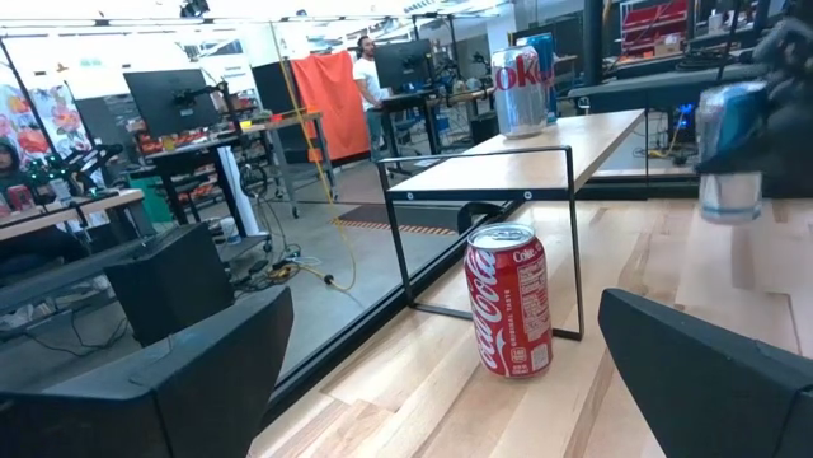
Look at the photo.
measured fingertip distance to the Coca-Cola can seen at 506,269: 209 millimetres.
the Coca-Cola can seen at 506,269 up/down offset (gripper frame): 75 millimetres down.
